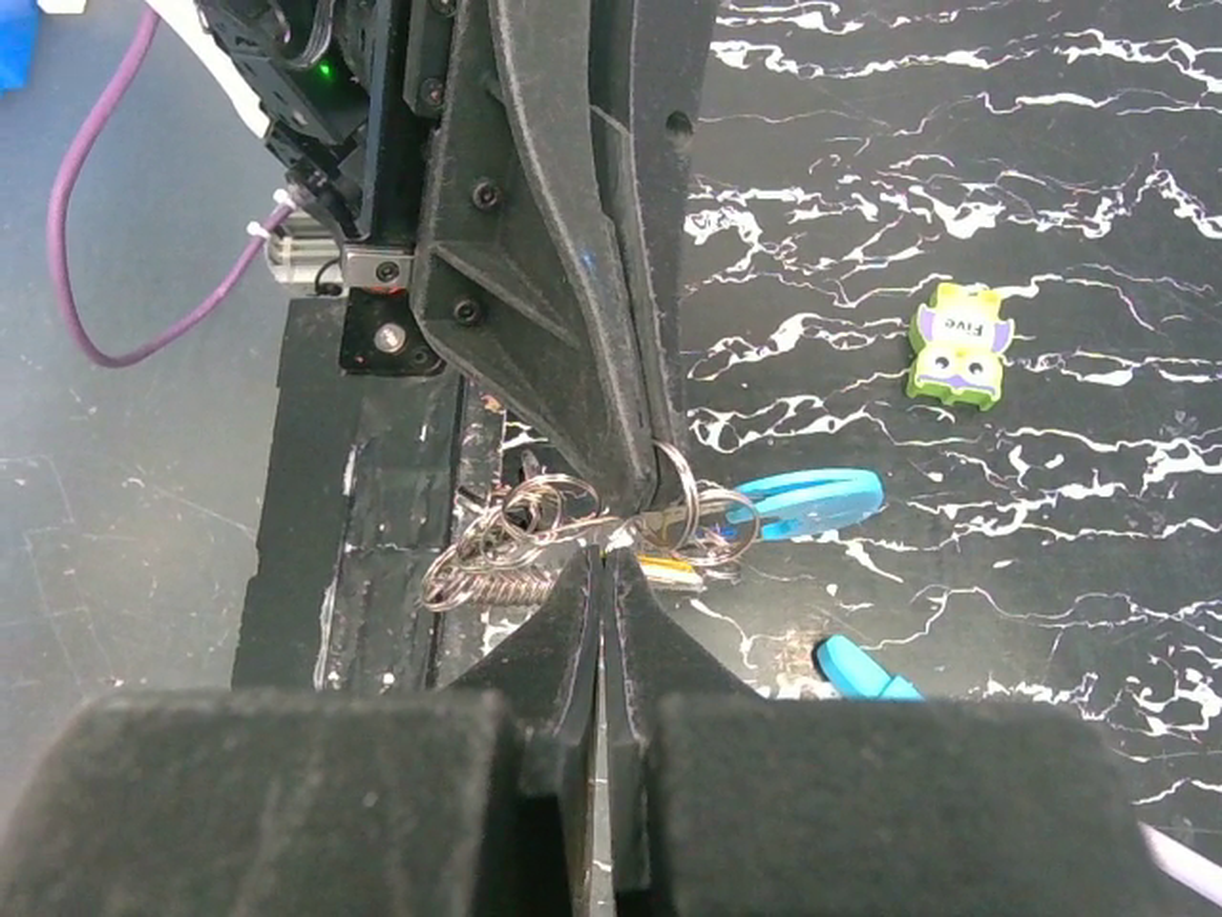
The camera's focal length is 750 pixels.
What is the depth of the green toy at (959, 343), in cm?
45.9
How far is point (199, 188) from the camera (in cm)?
54.2
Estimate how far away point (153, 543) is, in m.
0.468
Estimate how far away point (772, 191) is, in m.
0.493
